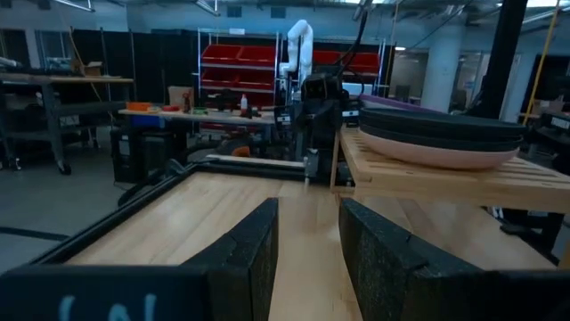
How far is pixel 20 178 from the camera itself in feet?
9.56

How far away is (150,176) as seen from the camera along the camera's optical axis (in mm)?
2961

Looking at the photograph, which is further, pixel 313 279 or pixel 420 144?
pixel 313 279

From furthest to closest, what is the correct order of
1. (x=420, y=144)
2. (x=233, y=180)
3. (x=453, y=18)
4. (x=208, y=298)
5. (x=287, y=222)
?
(x=453, y=18) > (x=233, y=180) > (x=287, y=222) > (x=420, y=144) > (x=208, y=298)

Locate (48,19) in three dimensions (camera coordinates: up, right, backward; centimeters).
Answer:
(202.4, -335.1, -401.4)

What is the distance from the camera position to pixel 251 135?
2992mm

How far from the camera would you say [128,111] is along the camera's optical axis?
2.95 meters

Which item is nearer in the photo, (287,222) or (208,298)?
(208,298)

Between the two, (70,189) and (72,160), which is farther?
(72,160)

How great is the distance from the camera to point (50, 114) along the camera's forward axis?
292.3cm

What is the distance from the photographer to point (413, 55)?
4.26m

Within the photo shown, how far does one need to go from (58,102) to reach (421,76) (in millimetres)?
4640

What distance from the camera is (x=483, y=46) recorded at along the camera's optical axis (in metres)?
4.15

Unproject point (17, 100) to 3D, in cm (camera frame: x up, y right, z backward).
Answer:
(66.8, -286.0, -303.0)

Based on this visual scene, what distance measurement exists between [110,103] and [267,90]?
182.3 centimetres

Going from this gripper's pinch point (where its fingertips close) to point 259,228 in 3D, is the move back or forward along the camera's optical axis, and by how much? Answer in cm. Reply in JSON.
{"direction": "back", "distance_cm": 3.2}

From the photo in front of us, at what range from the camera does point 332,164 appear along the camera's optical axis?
0.74 m

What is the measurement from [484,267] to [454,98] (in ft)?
14.96

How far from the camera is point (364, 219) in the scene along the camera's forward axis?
85 millimetres

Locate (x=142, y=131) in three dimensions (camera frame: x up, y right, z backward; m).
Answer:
(0.326, -1.474, -2.938)

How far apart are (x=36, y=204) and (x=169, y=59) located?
2384mm

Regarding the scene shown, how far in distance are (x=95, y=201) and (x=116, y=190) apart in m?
0.26

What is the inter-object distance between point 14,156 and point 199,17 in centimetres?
304.2

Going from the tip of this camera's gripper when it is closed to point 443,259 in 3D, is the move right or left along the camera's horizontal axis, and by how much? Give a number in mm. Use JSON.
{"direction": "right", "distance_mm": 24}

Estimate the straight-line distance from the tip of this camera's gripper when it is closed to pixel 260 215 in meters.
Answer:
0.03

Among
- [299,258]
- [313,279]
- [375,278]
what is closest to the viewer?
[375,278]

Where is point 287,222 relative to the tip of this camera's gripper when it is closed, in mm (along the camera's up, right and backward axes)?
(-93, -10, -442)
